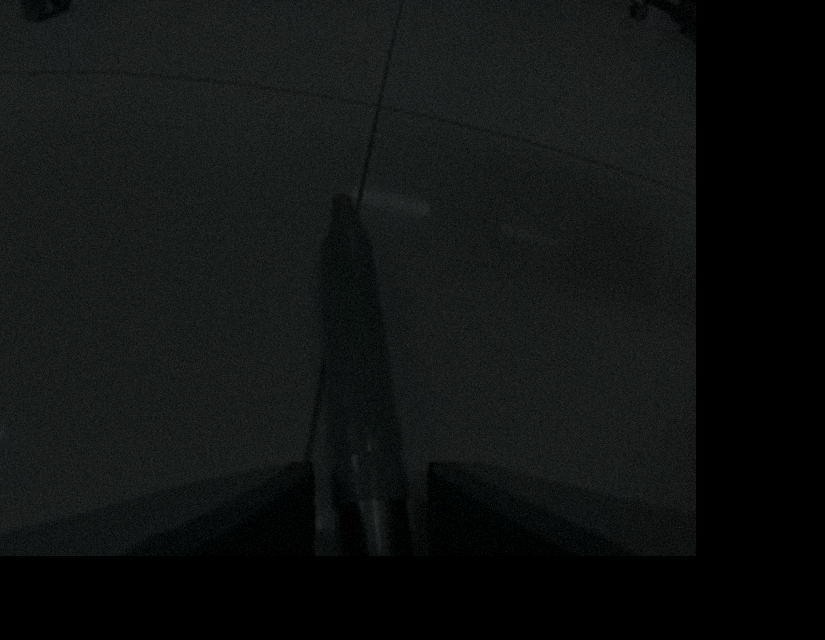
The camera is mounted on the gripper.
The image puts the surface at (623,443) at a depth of 12.0 cm.
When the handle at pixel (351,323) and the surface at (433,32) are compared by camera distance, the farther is the surface at (433,32).
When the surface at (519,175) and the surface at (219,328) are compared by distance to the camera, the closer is the surface at (219,328).
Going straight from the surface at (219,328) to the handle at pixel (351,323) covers 4.9 cm.
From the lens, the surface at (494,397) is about 12.9 cm away.
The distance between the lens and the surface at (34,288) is 13.5 cm.
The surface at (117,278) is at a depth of 14.2 cm.
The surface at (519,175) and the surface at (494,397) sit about 14.3 cm from each other.
